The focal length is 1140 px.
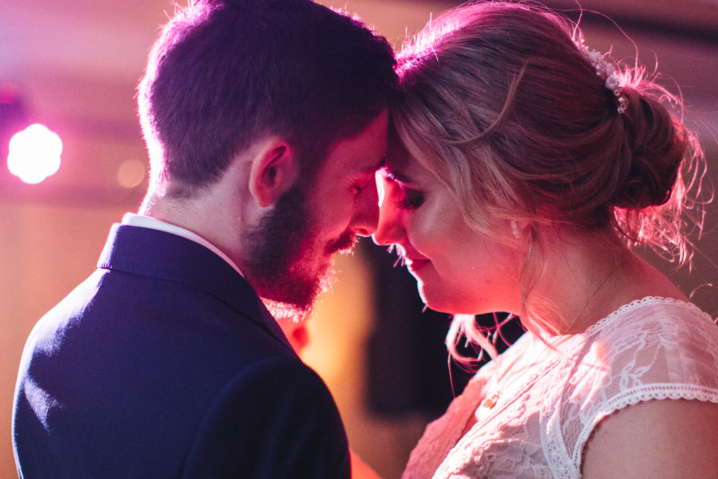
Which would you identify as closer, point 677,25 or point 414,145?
point 414,145

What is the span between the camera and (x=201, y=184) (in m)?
1.18

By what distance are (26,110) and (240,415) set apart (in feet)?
8.00

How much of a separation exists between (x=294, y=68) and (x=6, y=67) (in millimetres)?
3571

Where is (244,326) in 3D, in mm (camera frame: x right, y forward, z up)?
(-105, 1061, -81)

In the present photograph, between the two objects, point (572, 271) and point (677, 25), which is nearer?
point (572, 271)

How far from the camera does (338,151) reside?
125 cm

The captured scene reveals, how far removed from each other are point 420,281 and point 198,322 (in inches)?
21.5

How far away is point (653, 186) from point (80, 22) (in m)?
3.51

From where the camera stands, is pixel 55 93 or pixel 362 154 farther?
pixel 55 93

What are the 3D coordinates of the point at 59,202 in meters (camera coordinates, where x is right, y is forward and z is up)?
(-1.14, 4.45, 0.14)

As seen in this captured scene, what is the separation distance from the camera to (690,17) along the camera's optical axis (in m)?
4.41

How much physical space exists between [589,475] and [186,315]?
0.46m

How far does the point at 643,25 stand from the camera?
446 centimetres

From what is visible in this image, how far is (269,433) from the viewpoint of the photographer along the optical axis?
3.21 feet

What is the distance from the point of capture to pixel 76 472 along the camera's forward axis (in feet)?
3.48

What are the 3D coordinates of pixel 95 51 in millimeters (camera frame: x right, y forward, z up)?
(-1038, 4621, 736)

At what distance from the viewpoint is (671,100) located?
5.13 feet

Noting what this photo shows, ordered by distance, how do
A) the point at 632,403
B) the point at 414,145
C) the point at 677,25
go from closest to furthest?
the point at 632,403
the point at 414,145
the point at 677,25

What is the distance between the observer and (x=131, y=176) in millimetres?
4615

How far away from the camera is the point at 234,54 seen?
45.5 inches

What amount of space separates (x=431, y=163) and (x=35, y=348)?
0.51 m

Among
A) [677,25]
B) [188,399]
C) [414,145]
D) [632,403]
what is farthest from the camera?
[677,25]
